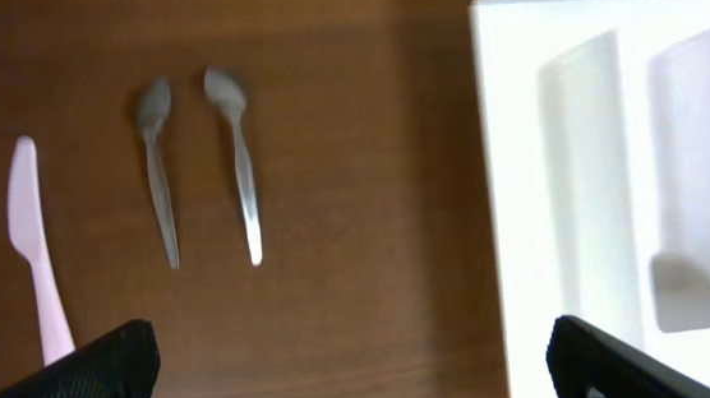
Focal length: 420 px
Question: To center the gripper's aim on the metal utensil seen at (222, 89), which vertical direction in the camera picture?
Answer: up

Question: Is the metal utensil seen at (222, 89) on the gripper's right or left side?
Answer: left

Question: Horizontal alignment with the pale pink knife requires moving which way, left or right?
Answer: left

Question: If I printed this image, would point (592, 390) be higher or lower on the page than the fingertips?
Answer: lower

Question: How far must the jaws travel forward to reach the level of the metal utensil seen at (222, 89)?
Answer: around 22.0 cm

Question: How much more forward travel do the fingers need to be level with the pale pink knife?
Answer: around 16.7 cm

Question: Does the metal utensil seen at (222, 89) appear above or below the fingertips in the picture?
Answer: above

